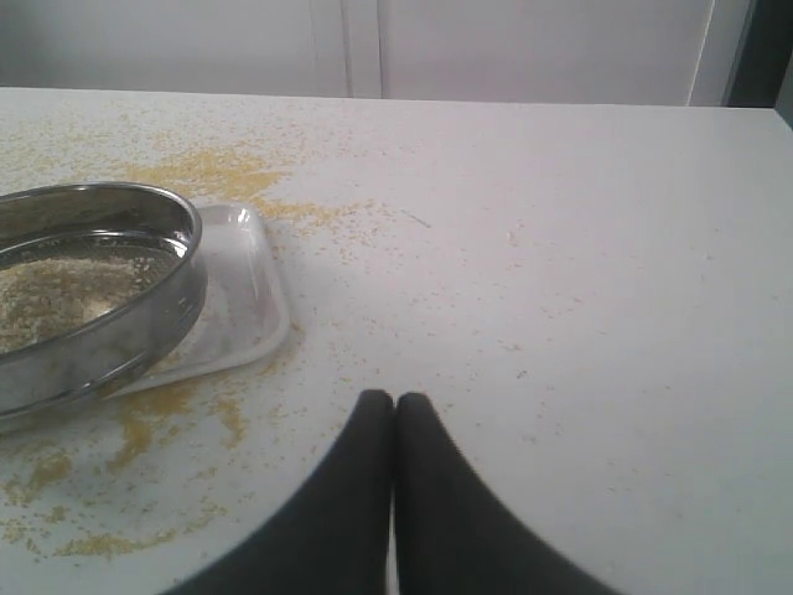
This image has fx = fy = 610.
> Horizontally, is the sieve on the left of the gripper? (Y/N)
Y
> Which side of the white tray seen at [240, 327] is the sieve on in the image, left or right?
left
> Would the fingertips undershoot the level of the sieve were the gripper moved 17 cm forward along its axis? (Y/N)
Y
